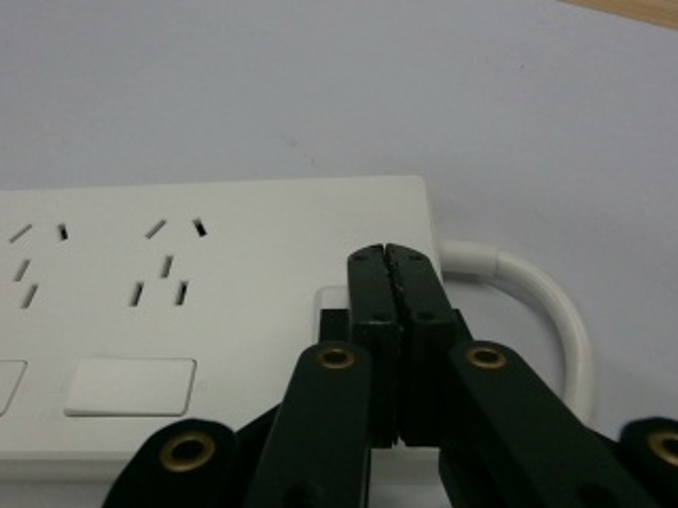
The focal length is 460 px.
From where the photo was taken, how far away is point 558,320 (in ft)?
0.432

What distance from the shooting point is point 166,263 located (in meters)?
0.133

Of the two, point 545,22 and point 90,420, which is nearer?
point 90,420

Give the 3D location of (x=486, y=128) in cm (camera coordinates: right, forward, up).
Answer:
(6.2, 19.4, 5.3)

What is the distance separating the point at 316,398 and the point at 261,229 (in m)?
0.081

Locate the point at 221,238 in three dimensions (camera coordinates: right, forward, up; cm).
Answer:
(-3.5, 13.6, 0.5)

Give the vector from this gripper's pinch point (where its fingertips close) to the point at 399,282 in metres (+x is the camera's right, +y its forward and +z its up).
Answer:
(0.001, -0.025, 0.001)

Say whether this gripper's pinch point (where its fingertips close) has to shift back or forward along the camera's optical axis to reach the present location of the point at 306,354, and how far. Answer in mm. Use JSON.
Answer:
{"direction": "back", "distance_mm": 39}

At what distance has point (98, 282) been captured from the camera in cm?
13.0

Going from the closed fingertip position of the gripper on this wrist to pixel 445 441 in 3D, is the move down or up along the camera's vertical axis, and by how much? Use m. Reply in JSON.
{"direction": "down", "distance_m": 0.024}

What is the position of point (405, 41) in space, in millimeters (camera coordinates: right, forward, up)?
(35, 241, 112)

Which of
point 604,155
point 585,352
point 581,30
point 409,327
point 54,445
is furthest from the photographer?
point 581,30

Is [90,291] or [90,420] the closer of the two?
[90,420]

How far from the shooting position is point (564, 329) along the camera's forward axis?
12.9 centimetres

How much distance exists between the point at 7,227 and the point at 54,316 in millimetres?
44

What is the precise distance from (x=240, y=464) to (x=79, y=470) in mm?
70

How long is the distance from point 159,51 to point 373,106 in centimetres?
13.0

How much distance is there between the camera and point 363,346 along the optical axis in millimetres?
77

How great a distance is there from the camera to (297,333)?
115mm

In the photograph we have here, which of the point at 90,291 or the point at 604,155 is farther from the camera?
the point at 604,155

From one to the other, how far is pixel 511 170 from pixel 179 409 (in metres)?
0.143

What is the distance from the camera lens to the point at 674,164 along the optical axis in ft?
0.569

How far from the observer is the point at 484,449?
59 mm

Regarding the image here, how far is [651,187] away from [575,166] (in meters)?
0.027

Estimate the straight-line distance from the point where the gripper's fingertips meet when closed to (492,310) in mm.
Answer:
48

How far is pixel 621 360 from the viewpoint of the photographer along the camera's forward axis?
12.9 cm

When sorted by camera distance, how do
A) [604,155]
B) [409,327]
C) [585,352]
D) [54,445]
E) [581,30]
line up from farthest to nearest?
[581,30]
[604,155]
[585,352]
[54,445]
[409,327]
